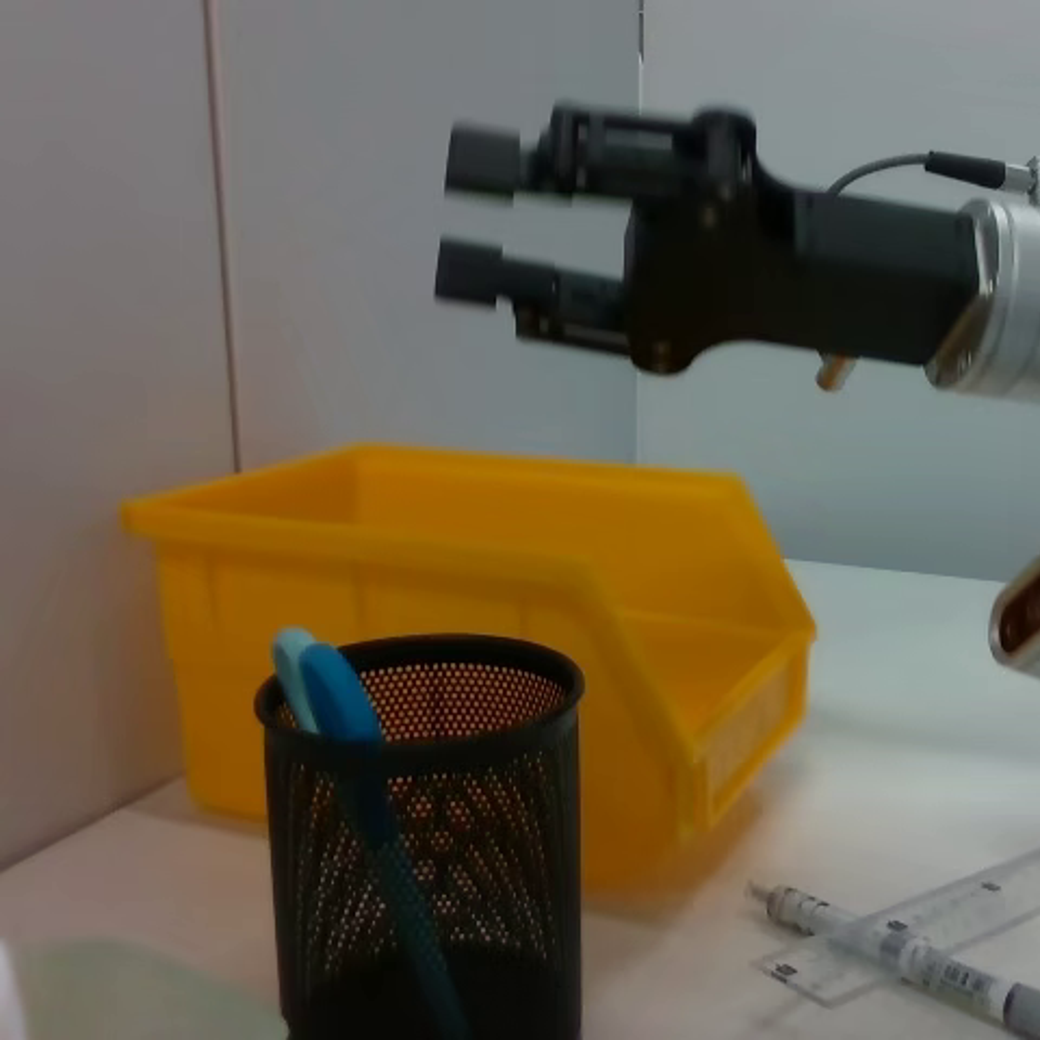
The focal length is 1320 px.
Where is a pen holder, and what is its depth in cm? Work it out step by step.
Pixel: (421, 865)
Endpoints: (270, 833), (580, 837)
Size in pixels = sqrt((580 - 270)**2 + (837 - 833)**2) = 310 px
Actual size ~ 7.6 cm
Distance from the camera = focal length * actual size / size in pixels = 1320 * 7.6 / 310 = 32.4 cm
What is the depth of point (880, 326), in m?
0.37
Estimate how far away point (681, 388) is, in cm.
92.9
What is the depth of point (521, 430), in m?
0.78
